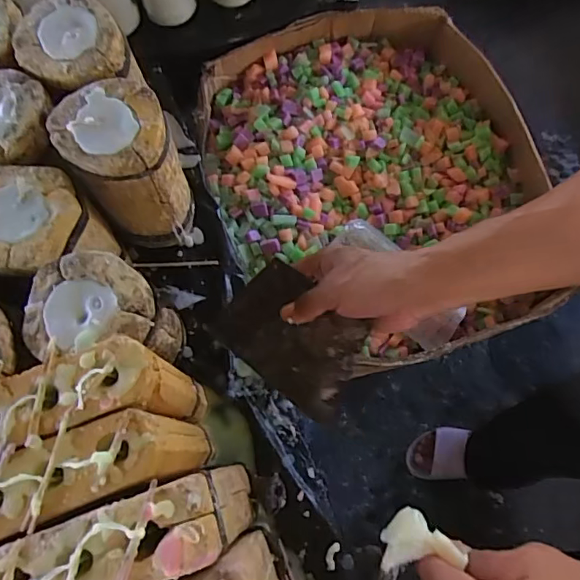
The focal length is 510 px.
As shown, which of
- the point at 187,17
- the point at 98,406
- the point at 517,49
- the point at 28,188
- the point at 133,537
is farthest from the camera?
the point at 517,49

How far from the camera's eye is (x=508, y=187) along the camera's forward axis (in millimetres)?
646

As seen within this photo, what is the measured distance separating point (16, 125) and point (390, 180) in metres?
0.423

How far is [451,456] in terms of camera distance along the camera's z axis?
1.158 m

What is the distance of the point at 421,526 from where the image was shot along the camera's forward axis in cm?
33.7

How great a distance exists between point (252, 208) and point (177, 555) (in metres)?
0.425

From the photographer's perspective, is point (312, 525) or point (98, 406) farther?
point (312, 525)

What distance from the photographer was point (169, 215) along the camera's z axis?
49.3 centimetres

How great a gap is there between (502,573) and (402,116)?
0.547m

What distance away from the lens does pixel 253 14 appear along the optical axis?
631 millimetres

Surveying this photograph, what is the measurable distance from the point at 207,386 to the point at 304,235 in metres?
0.223

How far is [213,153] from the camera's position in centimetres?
65.4

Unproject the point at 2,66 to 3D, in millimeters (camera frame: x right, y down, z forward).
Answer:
(-249, -194, 439)

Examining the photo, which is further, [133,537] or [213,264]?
[213,264]

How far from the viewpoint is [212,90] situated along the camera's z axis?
664mm

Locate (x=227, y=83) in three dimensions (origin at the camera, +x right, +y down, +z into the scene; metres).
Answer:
(-0.085, -0.279, 0.687)

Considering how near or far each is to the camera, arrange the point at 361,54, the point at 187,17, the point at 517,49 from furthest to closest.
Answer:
the point at 517,49, the point at 361,54, the point at 187,17

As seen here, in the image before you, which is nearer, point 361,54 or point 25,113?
point 25,113

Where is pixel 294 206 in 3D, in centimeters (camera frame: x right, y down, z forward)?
(0.6, -10.4, 62.9)

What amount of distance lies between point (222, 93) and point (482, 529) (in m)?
1.063

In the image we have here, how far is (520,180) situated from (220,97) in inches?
15.88

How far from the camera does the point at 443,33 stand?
2.237ft

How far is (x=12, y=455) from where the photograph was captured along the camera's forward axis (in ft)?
0.985
